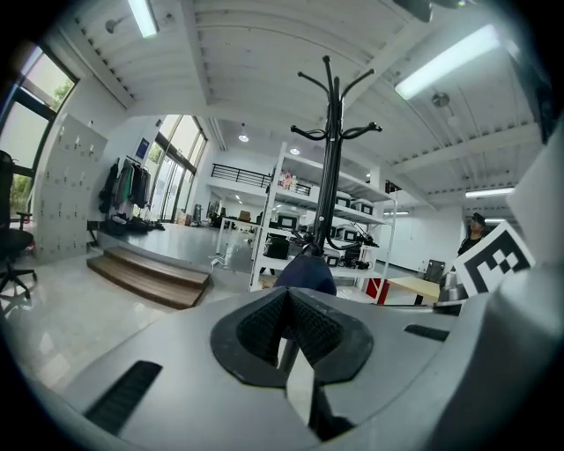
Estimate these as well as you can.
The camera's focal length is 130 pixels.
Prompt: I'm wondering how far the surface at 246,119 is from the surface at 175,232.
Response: 3.27 meters

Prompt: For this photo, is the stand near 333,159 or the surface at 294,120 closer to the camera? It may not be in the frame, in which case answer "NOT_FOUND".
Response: the stand near 333,159

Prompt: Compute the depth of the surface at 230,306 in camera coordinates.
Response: 0.07 meters

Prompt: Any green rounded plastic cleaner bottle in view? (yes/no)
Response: no

